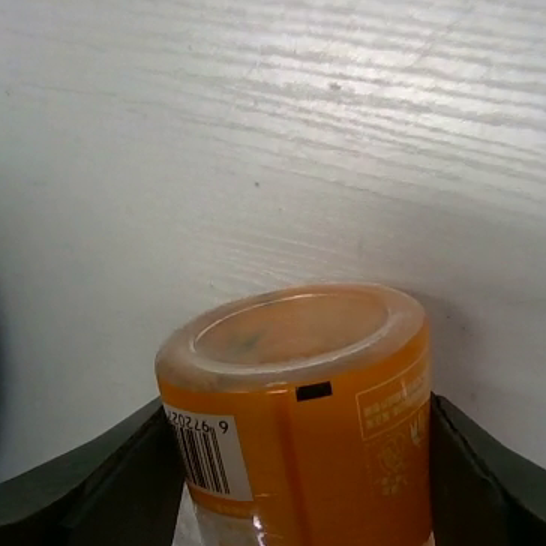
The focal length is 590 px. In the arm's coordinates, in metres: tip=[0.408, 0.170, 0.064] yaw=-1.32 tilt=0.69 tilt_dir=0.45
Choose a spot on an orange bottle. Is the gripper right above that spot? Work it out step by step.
Orange bottle: pixel (303, 468)
Spot straight below the gripper: (308, 407)
Gap right in the picture ≈ 0.007 m
Gap up in the picture ≈ 0.000 m
Picture right, in the arm's axes = (cos(yaw), sin(yaw)) = (cos(-1.32), sin(-1.32)) = (0.248, -0.969)
Picture up, in the arm's axes = (-sin(yaw), cos(yaw)) = (0.969, 0.248)
Move = gap right · picture right + gap up · picture up = 0.007 · (0.248, -0.969) + 0.000 · (0.969, 0.248) = (0.002, -0.007) m
Target = tip + move = (0.408, 0.170) + (0.002, -0.007) = (0.410, 0.163) m
Distance to move = √(0.002² + (-0.007)²) = 0.007 m
Lined up (within 0.02 m)? 0.007 < 0.02, so yes
